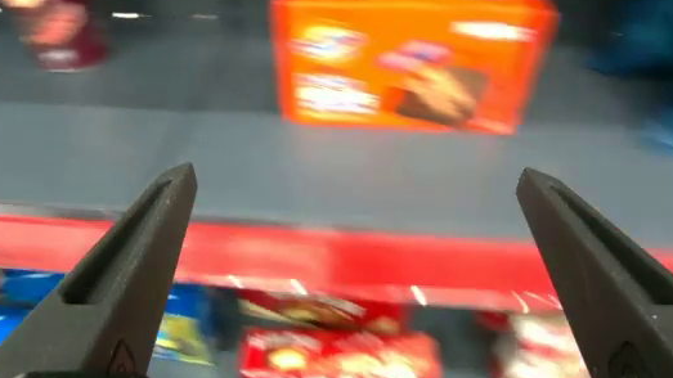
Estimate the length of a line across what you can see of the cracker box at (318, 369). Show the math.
Real size ≈ 24.0 cm
Edges: (240, 368), (440, 373)
Size in the image = sqrt((440 - 240)^2 + (373 - 368)^2) = 200 px
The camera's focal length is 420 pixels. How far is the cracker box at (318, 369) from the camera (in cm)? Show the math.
Distance = focal length * real size / size in the image = 420 * 24.0 / 200 = 50.4 cm
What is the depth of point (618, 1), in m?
0.427
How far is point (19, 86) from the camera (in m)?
0.396
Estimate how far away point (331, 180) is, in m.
0.304
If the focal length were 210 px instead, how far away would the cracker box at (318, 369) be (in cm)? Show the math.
Distance = focal length * real size / size in the image = 210 * 24.0 / 200 = 25.2 cm
